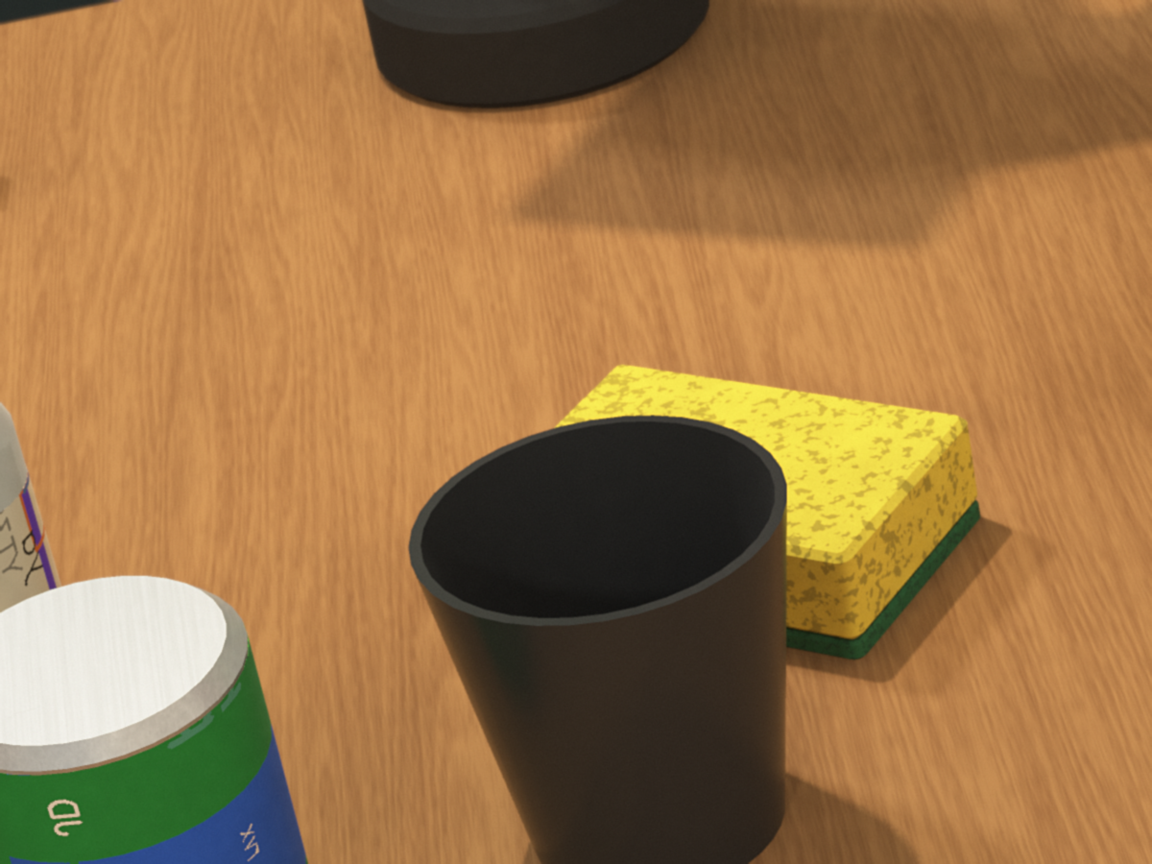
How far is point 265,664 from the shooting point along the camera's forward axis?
1.03 metres

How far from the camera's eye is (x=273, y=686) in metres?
1.02

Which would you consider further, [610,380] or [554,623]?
[610,380]

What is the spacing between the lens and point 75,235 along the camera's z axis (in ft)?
4.20

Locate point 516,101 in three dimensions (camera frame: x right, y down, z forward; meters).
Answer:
(-0.021, -0.115, 1.301)

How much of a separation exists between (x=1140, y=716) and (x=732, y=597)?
13.3 cm

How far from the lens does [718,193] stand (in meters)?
1.22

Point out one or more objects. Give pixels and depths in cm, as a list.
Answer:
- cup [634,686]: 86.4 cm

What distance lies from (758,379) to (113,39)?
40.6 centimetres

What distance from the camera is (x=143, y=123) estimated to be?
1.35m

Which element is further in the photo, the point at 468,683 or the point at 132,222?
the point at 132,222

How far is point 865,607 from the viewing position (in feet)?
3.20

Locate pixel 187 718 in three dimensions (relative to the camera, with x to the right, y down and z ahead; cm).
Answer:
(-8.5, 6.3, 81.7)

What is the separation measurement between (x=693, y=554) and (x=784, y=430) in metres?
0.10

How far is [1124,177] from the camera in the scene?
46.60 inches

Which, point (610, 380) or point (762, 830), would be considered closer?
point (762, 830)

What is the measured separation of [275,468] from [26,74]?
1.125 feet

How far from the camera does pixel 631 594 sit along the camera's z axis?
0.94 m
